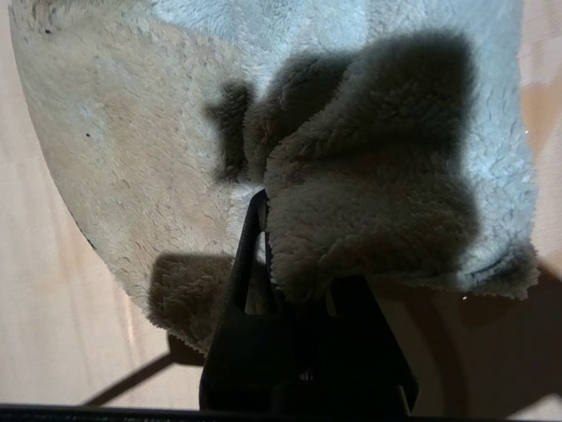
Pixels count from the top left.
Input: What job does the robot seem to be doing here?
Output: Gripping or folding a cloth
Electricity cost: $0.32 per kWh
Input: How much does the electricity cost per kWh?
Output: $0.32 per kWh
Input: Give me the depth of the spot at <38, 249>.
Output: 15.3 centimeters from the camera.
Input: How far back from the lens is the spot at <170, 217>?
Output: The depth is 14.2 centimeters.
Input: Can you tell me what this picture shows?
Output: A dark gripper is holding part of a fluffy, pale cloth that lies on a light wooden surface, with strong shadows falling across it.
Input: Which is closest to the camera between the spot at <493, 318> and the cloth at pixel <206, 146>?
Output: The cloth at pixel <206, 146> sits closer.
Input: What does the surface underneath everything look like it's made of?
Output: It looks like pale wood with a visible grain.
